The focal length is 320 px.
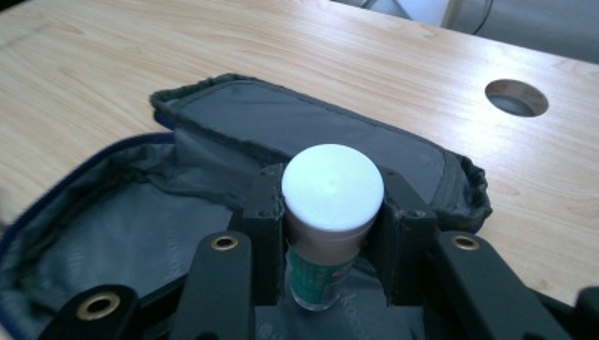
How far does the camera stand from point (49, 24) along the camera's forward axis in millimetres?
366

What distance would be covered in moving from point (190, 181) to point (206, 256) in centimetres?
15.2

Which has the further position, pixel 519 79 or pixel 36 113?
pixel 519 79

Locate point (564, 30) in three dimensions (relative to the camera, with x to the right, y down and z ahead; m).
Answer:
(1.045, -0.551, 1.273)

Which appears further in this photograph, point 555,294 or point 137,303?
point 555,294

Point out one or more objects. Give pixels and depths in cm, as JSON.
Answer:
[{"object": "white cap", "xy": [331, 189], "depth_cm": 8.6}, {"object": "open grey pencil case", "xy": [134, 217], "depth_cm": 19.4}]

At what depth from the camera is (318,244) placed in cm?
8.5

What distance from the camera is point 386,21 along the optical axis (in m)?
0.359

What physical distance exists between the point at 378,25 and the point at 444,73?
0.325 feet

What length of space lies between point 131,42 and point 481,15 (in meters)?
1.513

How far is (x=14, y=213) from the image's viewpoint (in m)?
0.211

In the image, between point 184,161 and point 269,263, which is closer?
point 269,263

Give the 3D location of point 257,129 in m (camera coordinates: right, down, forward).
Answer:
(-0.025, -0.024, 0.191)

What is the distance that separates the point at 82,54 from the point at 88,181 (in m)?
0.218

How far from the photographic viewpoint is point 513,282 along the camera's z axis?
0.059m

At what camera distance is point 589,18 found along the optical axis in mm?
1227

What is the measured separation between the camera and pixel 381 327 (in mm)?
157

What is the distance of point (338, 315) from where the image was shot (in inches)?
6.34
